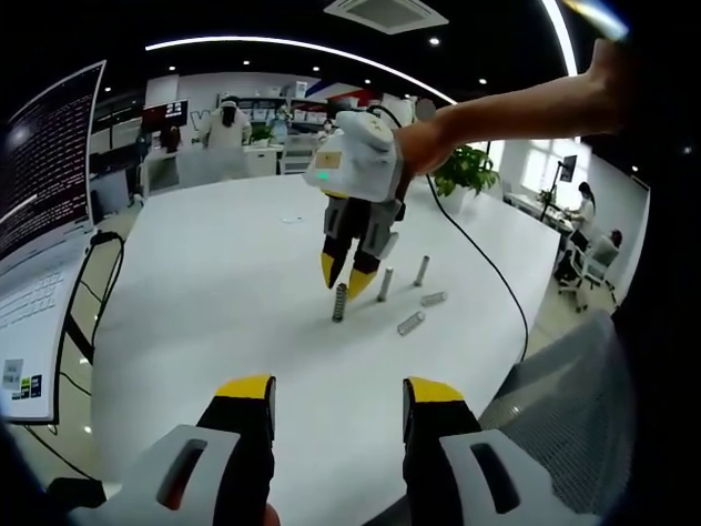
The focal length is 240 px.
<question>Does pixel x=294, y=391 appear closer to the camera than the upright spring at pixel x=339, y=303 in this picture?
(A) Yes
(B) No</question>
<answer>(A) Yes</answer>
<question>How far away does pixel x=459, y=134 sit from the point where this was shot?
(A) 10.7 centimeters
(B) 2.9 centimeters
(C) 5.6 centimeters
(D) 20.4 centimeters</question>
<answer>(D) 20.4 centimeters</answer>
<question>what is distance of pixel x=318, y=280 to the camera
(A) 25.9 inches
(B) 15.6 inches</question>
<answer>(B) 15.6 inches</answer>
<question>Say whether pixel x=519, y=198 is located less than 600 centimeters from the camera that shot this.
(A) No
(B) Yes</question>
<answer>(B) Yes</answer>
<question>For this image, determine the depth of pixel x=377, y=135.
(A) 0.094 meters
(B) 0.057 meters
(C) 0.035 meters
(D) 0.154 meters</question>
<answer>(D) 0.154 meters</answer>
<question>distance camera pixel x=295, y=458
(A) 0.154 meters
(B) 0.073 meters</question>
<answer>(A) 0.154 meters</answer>
